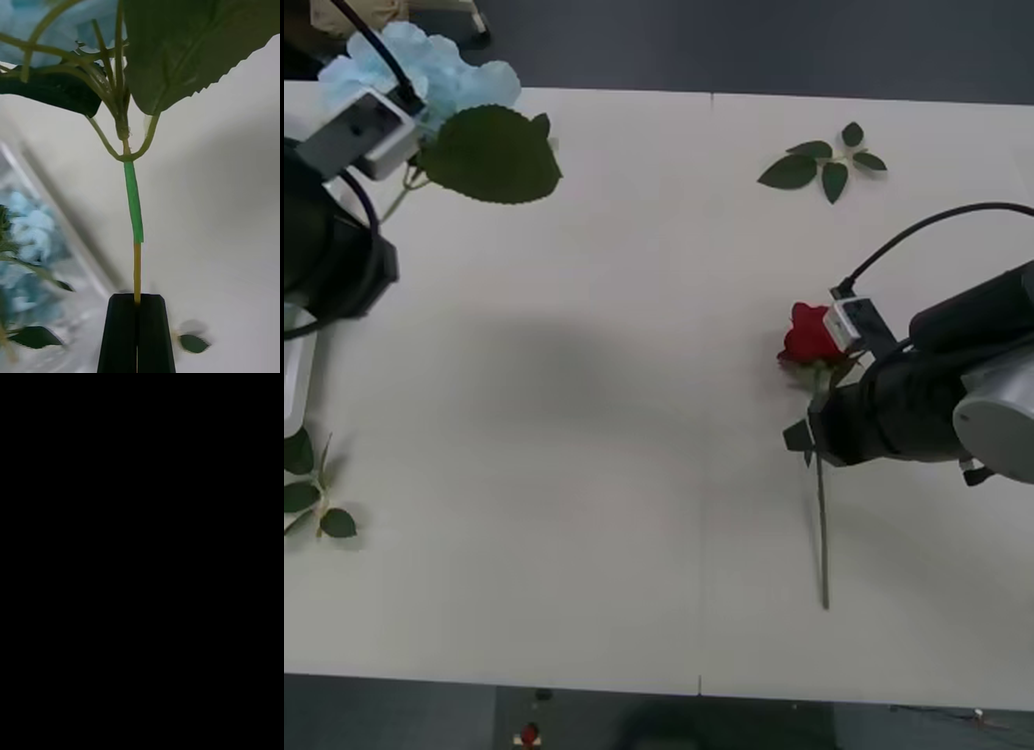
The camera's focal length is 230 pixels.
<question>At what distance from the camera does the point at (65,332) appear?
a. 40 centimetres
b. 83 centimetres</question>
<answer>a.</answer>
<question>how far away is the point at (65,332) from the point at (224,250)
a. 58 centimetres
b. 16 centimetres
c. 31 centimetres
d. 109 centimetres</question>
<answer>c.</answer>
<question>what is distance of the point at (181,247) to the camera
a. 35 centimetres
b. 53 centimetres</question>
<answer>a.</answer>
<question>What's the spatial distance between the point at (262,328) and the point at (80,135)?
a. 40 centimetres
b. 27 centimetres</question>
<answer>a.</answer>
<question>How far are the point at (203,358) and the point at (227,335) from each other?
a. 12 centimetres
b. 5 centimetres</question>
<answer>b.</answer>
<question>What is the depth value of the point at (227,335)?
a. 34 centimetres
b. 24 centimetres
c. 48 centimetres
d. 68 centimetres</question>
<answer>a.</answer>
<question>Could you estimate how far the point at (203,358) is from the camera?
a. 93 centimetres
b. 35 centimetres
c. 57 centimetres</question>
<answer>b.</answer>
